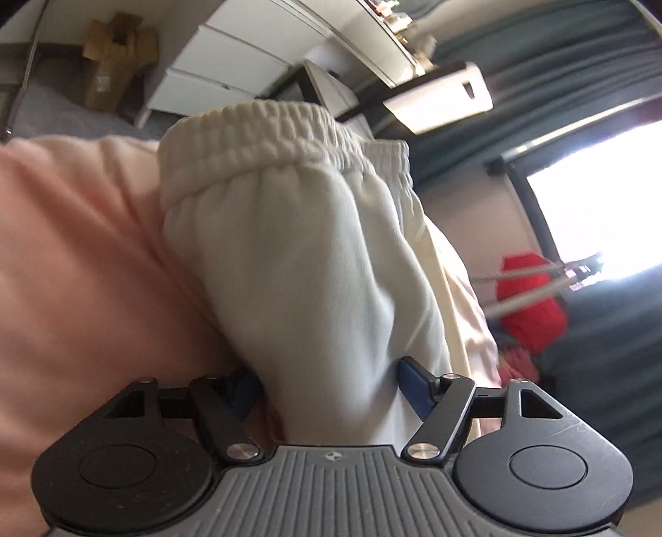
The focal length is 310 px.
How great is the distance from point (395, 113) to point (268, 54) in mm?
481

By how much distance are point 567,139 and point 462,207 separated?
726 millimetres

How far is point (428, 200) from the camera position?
1517 mm

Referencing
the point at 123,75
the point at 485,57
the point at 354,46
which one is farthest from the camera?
the point at 485,57

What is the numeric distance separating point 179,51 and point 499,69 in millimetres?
1446

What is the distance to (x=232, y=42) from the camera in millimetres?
638

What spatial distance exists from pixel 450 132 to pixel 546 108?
52.6 centimetres

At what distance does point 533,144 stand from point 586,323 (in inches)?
35.21

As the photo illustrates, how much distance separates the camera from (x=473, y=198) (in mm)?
1383

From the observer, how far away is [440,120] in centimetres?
101.9

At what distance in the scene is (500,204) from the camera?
1316 mm

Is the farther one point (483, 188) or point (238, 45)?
point (483, 188)

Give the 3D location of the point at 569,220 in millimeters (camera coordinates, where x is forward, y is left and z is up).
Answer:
(1172, -1184, 338)

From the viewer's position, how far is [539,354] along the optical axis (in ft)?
3.837

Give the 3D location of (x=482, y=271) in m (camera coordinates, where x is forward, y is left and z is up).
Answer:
(1.409, -0.751, 0.085)

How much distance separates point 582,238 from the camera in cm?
113.4

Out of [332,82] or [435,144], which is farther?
[435,144]

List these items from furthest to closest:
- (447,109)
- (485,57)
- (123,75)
(485,57), (447,109), (123,75)

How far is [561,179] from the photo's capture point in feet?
3.845

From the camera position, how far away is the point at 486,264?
4.571 ft

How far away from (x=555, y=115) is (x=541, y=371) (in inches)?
48.30

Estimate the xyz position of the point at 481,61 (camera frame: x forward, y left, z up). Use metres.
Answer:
(1.110, -0.759, 1.150)

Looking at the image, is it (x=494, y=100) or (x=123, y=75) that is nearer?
(x=123, y=75)
